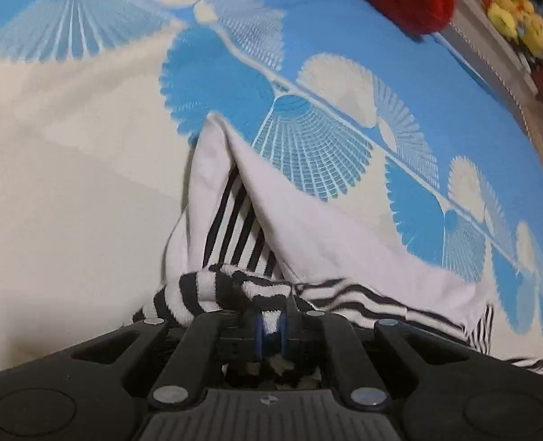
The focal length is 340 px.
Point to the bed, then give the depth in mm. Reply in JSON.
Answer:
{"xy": [33, 167], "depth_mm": 208}

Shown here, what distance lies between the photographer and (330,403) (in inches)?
2.29

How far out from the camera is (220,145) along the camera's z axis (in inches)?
10.66

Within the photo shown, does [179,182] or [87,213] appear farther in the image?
[179,182]

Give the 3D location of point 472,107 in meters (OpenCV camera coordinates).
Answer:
(0.525, -0.293, 0.723)

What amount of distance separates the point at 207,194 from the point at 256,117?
0.385ft

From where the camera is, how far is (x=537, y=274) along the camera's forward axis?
65.1 centimetres

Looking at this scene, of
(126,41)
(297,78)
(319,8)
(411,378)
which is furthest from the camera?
(319,8)

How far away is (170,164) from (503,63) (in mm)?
1481

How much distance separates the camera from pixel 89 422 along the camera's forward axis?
47 mm

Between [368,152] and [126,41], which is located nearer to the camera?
[126,41]

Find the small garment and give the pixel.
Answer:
(326, 225)

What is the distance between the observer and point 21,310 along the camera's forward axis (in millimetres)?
175

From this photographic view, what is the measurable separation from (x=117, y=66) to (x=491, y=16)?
4.634 ft

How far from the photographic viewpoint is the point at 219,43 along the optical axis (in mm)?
344

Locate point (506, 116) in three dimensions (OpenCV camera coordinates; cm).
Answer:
(81.7, -35.7, 91.5)

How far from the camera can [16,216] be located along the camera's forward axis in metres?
0.191

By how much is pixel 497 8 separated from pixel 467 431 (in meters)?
1.546

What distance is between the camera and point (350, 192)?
1.226ft
